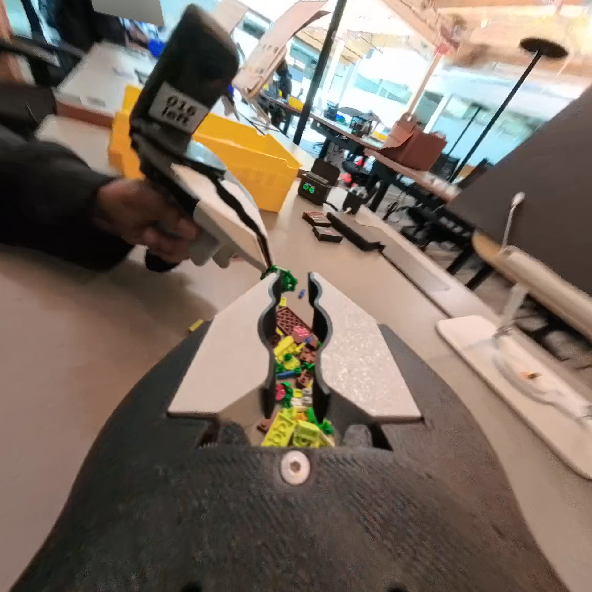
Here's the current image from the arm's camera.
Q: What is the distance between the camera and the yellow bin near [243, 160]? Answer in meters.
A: around 0.410 m
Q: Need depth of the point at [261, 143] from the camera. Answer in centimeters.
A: around 58.7 cm
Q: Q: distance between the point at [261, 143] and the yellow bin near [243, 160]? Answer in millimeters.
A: around 223 mm
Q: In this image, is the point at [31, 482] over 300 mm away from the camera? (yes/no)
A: no
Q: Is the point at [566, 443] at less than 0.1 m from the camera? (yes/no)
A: no
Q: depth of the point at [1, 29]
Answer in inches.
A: around 41.7 in
